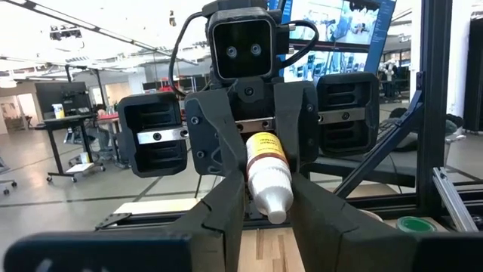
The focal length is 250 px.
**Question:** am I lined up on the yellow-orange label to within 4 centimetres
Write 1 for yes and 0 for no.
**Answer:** 1

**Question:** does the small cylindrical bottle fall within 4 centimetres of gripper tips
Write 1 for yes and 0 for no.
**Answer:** 1

